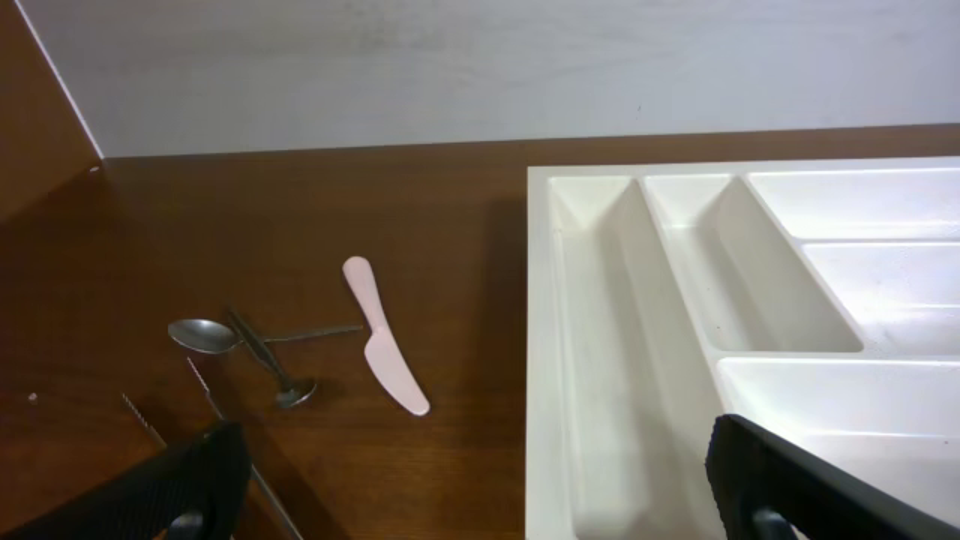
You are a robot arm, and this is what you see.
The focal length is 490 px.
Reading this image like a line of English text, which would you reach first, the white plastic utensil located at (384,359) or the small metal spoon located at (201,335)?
The small metal spoon

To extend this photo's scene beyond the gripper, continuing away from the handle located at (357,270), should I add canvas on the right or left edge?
Right

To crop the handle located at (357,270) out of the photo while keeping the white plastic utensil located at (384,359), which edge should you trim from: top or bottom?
Top

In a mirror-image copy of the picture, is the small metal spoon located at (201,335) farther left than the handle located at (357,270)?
No

